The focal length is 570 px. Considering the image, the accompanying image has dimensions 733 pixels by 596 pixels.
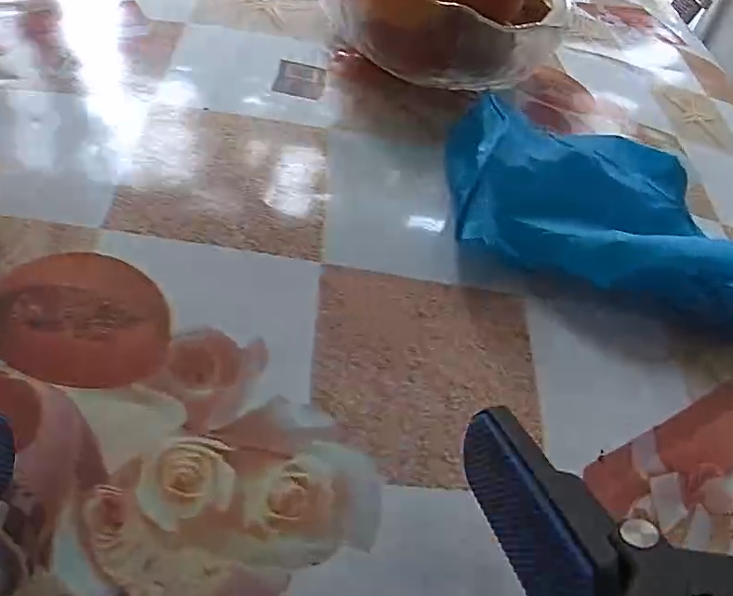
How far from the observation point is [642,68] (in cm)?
32.0

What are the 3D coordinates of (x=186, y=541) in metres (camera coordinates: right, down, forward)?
(-0.037, 0.055, 0.114)

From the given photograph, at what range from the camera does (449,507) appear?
0.442ft

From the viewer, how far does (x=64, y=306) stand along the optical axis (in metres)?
0.137

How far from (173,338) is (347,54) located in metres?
0.160

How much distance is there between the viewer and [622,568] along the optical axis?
7.3cm

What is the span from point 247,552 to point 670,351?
155 millimetres

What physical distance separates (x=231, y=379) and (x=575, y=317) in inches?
4.41

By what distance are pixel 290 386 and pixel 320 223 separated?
0.184 feet

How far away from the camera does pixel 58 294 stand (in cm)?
13.8

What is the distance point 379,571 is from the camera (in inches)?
4.80

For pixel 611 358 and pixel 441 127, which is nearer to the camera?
pixel 611 358

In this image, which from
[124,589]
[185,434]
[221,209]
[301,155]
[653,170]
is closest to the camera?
[124,589]

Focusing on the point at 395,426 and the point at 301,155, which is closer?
the point at 395,426

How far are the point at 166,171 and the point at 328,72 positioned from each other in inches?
3.60

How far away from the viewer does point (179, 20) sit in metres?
0.228

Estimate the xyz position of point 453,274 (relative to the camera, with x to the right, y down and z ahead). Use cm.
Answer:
(2.7, -0.7, 17.8)

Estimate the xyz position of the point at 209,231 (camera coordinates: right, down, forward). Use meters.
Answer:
(-0.046, -0.020, 0.164)

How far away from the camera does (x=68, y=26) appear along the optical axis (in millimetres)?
210

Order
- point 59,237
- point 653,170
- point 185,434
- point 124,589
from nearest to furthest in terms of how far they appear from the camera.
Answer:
1. point 124,589
2. point 185,434
3. point 59,237
4. point 653,170

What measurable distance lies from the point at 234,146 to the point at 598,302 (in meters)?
0.137

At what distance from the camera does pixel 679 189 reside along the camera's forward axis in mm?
219

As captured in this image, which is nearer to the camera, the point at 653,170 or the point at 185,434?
the point at 185,434
